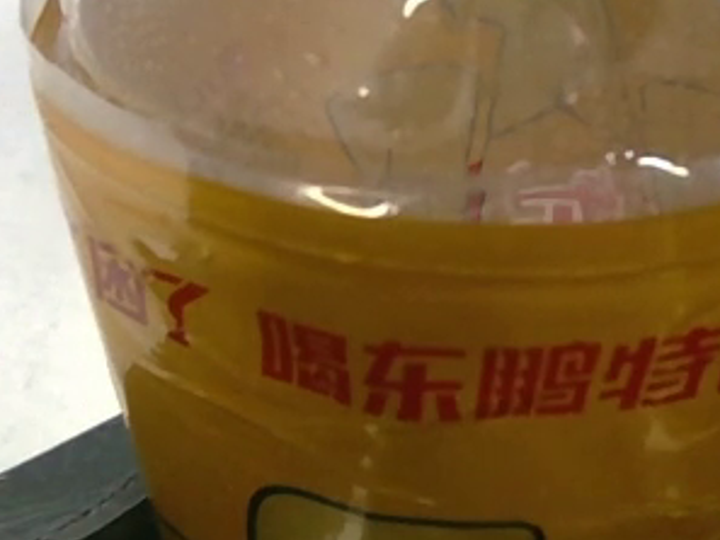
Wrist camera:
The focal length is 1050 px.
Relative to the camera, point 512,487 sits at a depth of 63 mm.
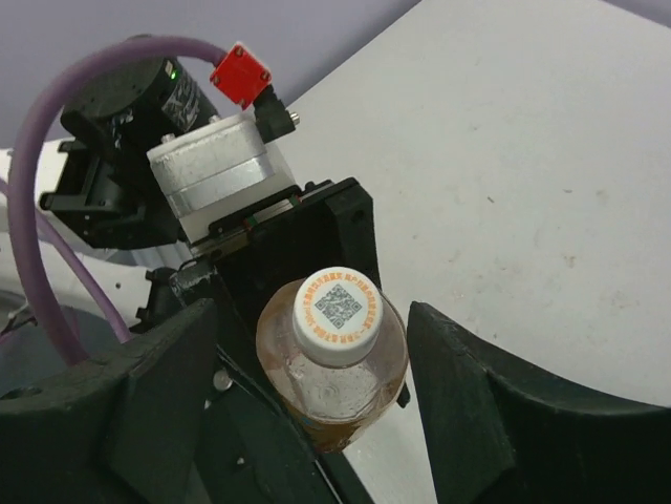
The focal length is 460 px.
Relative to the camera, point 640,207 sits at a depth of 548 mm.
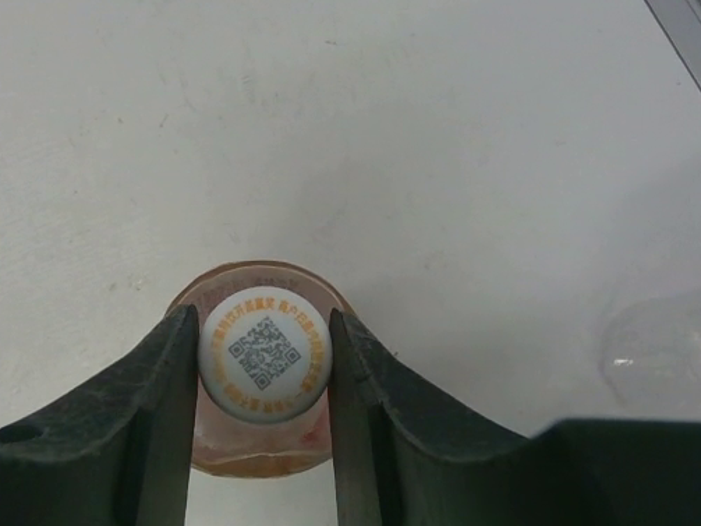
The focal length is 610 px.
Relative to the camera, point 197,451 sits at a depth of 159 mm.
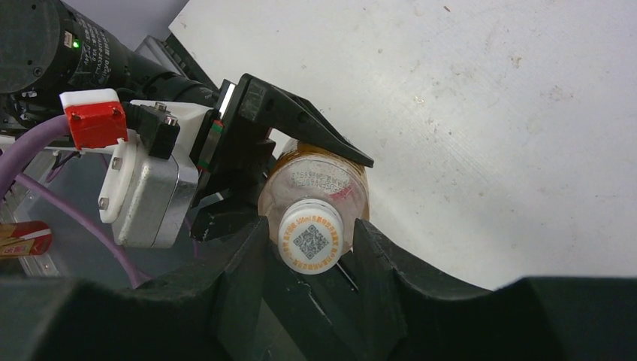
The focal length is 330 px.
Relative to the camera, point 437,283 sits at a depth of 73 mm.
